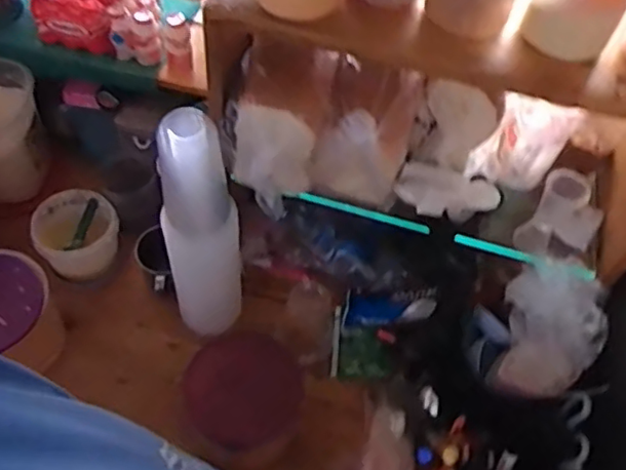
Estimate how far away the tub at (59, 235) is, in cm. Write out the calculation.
Opposite edges: (74, 189), (75, 280)
True span ≈ 13.8 cm
Span in pixels = √((75 − 74)² + (280 − 189)²) = 91 px
Focal length ≈ 610 px
Depth = focal length × true span / span in pixels = 610 × 13.8 / 91 = 92.5 cm
